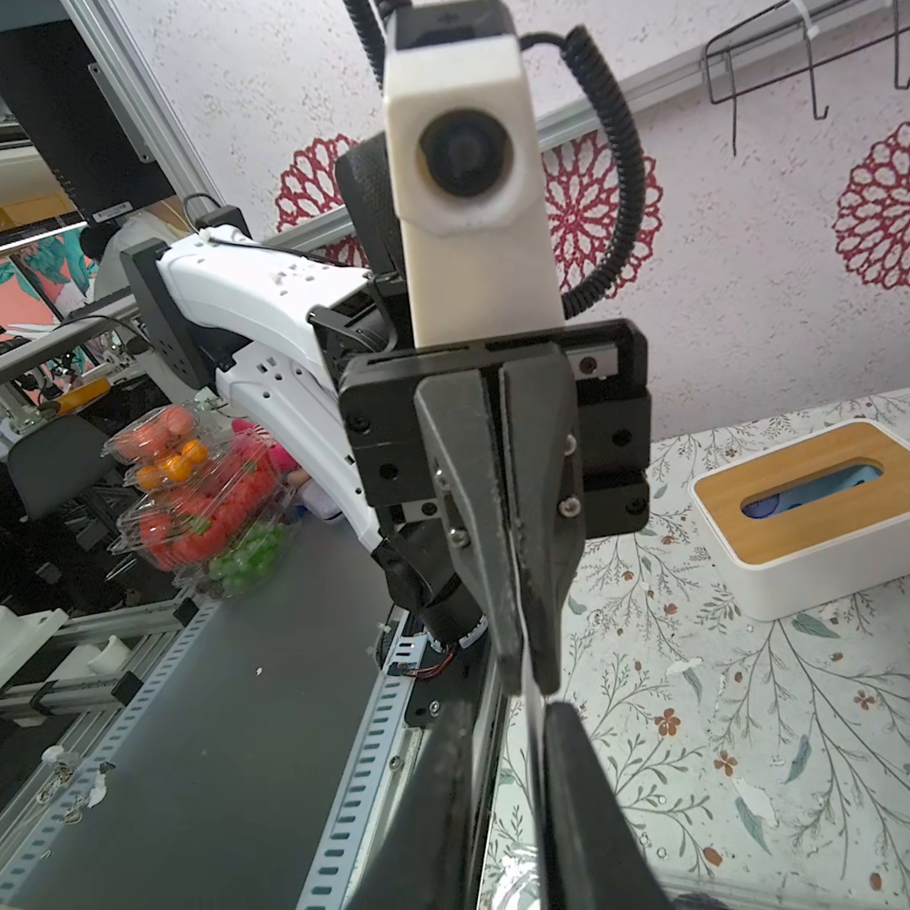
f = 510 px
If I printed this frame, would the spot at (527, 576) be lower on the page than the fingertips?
No.
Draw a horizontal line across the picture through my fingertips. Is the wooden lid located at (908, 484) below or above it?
Above.
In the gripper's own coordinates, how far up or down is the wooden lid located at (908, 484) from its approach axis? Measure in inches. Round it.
5 inches down.
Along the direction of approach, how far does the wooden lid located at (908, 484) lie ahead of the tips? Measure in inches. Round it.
11 inches.
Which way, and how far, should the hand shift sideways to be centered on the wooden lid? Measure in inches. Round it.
12 inches right.
